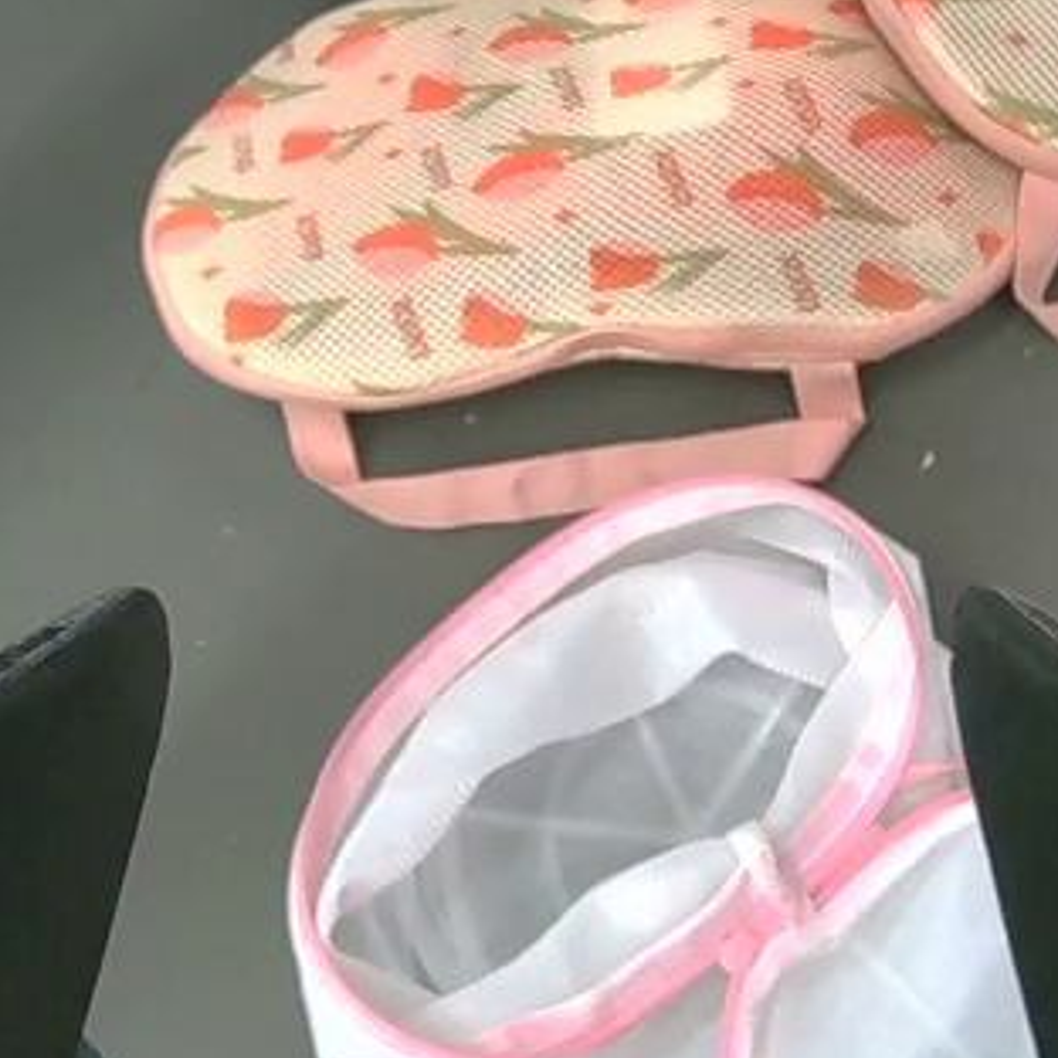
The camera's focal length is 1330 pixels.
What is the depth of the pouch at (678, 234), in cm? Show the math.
Actual size ≈ 28.9 cm
Edges: (150, 284), (1007, 203)
Apparent size = √((1007 − 150)² + (284 − 203)²) = 861 px
Depth = focal length × actual size ÷ apparent size = 1330 × 28.9 ÷ 861 = 44.6 cm
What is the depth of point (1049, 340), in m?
0.441
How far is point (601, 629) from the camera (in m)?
0.375
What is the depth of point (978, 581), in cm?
41.1
